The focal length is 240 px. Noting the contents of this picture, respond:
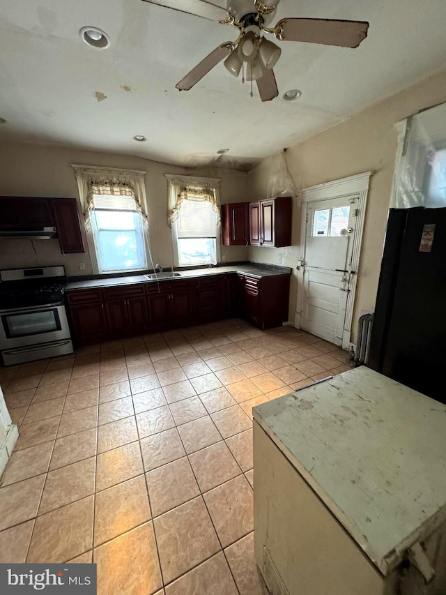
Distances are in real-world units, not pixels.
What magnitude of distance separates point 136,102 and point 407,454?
3.12 m

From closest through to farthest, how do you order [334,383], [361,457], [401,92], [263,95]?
[361,457] < [334,383] < [263,95] < [401,92]

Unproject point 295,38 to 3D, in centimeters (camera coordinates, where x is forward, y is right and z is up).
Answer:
(124, 37, 133)

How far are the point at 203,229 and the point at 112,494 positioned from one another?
391 cm

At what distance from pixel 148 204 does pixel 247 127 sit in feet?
6.44

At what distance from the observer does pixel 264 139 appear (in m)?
3.26

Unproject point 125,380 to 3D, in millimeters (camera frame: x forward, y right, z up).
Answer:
(2693, -1095, -928)

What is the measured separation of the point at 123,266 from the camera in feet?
13.3

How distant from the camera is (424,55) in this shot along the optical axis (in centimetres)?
176

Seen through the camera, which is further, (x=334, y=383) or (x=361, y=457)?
(x=334, y=383)

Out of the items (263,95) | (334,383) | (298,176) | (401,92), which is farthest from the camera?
(298,176)

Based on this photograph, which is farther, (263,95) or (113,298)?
(113,298)

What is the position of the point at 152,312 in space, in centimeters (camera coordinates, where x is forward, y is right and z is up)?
(385, -112, -25)

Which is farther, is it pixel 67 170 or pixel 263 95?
pixel 67 170

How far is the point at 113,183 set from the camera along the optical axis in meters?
3.68

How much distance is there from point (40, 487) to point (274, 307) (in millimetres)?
3260

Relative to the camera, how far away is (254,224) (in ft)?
13.4

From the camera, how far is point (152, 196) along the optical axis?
13.2ft

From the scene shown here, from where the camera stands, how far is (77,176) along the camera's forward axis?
349 centimetres

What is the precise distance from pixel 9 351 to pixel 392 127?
4.88 m

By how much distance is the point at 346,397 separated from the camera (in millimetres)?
981

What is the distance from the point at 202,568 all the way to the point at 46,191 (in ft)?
14.1

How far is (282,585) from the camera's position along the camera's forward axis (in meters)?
0.94
